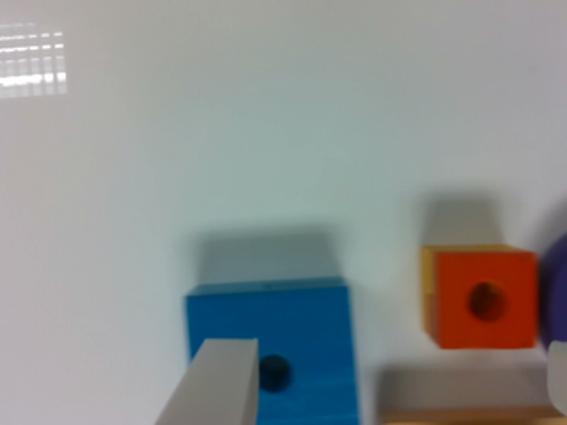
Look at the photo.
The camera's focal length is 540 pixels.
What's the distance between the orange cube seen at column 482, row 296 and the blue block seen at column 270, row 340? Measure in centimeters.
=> 9.4 cm
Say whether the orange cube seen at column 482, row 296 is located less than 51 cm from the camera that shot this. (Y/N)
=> Y
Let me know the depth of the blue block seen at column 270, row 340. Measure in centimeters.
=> 22.5 cm
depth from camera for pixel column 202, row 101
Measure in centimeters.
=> 25.0 cm
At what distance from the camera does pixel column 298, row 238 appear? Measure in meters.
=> 0.253 m
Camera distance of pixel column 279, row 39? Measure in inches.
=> 9.8 in
